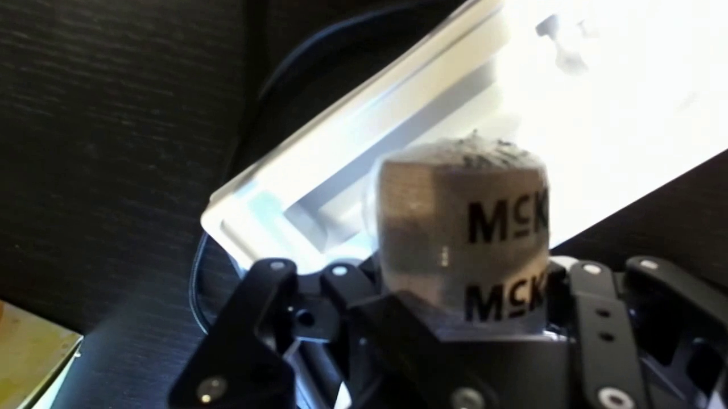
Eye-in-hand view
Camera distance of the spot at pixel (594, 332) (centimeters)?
9 centimetres

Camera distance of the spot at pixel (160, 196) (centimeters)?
17 centimetres

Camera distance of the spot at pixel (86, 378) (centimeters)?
21 centimetres

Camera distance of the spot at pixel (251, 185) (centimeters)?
15 centimetres

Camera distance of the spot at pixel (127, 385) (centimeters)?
22 centimetres

